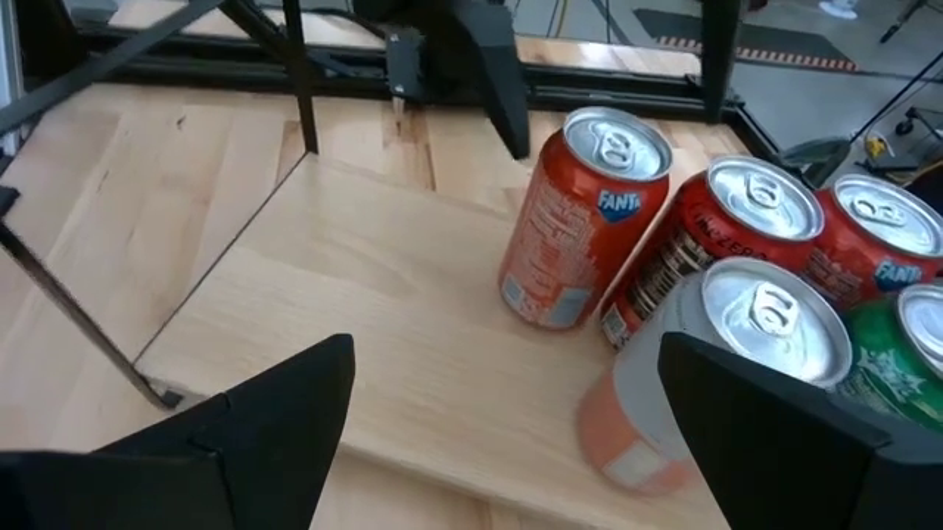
In the wrist view, how should the gripper be shifted to sit in line with the green can at (918, 354), in cm? Roughly is fine. Count right and up as positive.
+15, -3
Closer to the TCP: the silver-pink can at (649, 390) or the dark red can at (725, 242)?
silver-pink can
Tell me if the tool tip is pointed at the orange Fanta can at (579, 223) with no more than 2 centimetres of miss. Return a boolean.
False
